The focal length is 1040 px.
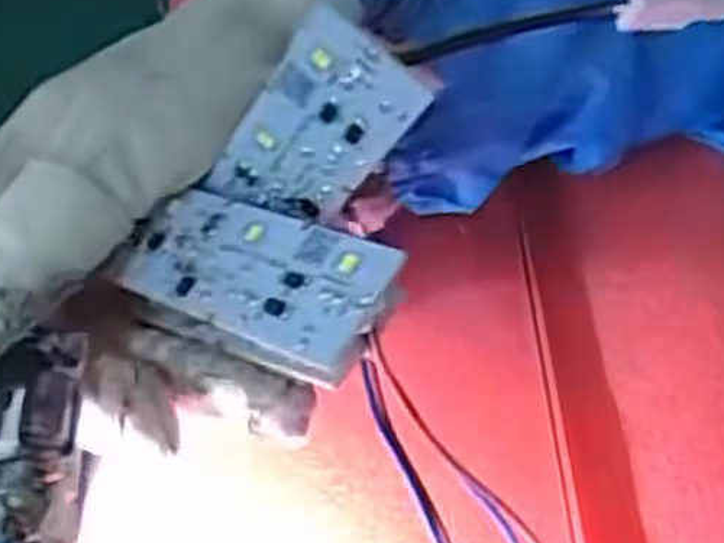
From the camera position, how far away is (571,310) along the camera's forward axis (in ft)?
0.918

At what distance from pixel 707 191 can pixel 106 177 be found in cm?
19.7

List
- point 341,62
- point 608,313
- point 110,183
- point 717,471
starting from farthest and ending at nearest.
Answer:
1. point 608,313
2. point 717,471
3. point 110,183
4. point 341,62

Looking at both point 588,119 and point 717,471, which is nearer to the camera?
point 717,471

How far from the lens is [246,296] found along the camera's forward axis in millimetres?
184

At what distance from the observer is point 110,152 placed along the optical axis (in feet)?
0.648

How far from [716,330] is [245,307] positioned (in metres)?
0.150

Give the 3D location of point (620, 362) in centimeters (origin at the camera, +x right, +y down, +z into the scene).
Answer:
(6.7, 2.4, 27.0)

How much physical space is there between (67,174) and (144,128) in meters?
0.018

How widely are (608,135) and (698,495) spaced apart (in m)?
0.104

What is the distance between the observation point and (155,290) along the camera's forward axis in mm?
196

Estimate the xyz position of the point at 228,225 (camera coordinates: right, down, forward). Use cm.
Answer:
(-2.6, -0.9, 19.8)

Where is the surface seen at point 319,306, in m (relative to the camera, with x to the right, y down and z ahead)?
(-0.007, 0.006, 0.175)

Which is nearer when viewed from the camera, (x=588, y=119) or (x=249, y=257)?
(x=249, y=257)

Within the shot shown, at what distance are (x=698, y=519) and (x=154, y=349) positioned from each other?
12.8 centimetres

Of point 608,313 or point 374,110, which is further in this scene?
point 608,313

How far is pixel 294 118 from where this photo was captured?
7.44 inches

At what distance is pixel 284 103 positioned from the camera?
188 millimetres

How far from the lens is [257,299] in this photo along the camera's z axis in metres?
0.182

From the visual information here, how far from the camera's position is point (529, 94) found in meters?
0.271

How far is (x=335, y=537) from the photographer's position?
236 millimetres

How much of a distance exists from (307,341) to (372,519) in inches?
3.14

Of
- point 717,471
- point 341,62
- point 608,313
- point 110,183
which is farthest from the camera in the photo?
point 608,313
